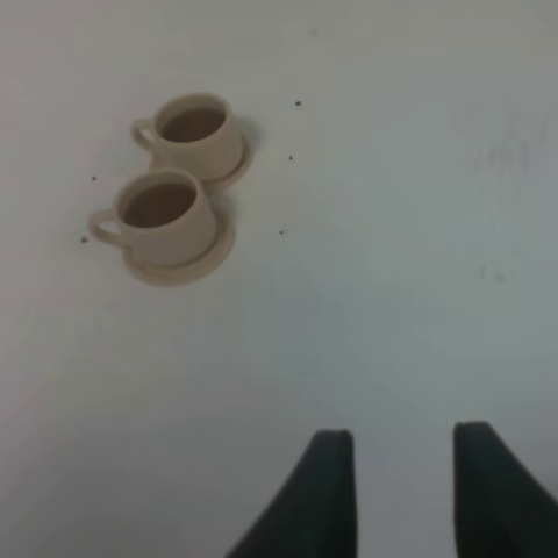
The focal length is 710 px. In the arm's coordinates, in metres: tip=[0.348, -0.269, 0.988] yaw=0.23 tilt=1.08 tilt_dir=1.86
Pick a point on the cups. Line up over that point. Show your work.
Cups: at (163, 207)
Where the gripper would land: below the picture
Error right in the picture ≈ -0.153 m
Error up in the picture ≈ 0.277 m
Picture right, in the arm's axes = (cos(yaw), sin(yaw)) = (cos(0.23), sin(0.23)) = (0.974, 0.228)
Picture up, in the arm's axes = (-sin(yaw), cos(yaw)) = (-0.228, 0.974)
Move = error right × picture right + error up × picture up = -0.153 × (0.974, 0.228) + 0.277 × (-0.228, 0.974) = (-0.212, 0.235) m
Goal = tip + move = (0.348, -0.269) + (-0.212, 0.235) = (0.136, -0.034) m
Length of the move = √((-0.212)² + 0.235²) = 0.316 m
Lined up to begin with (within 0.02 m)? 0.316 ≥ 0.02, so no
